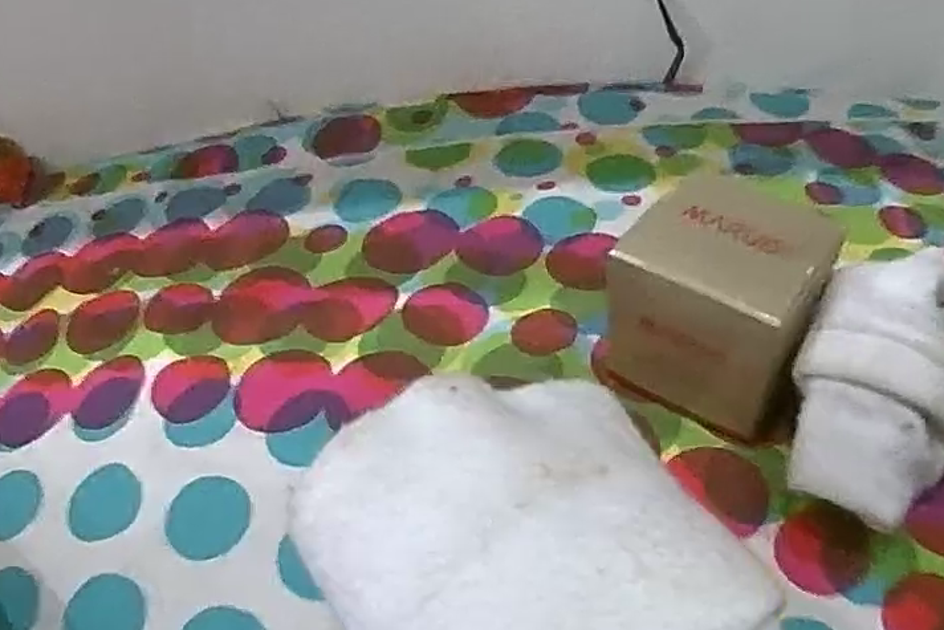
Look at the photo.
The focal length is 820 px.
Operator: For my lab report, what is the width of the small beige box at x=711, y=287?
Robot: 4.7 centimetres.
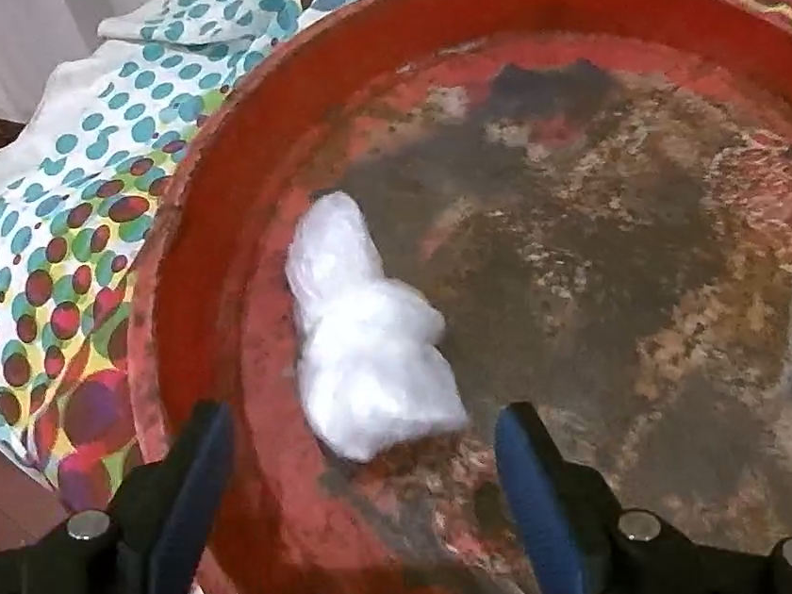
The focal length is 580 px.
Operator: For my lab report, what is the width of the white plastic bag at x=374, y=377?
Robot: 3.8 centimetres.
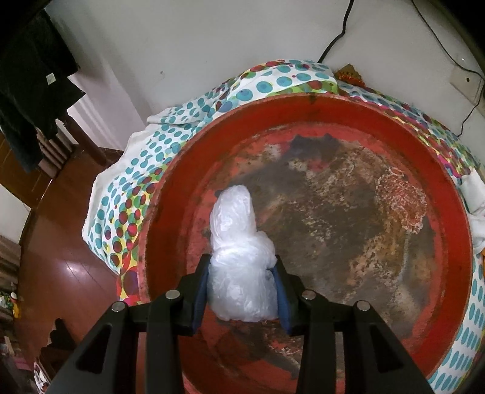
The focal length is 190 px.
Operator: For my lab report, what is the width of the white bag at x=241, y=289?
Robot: 3.7 centimetres.
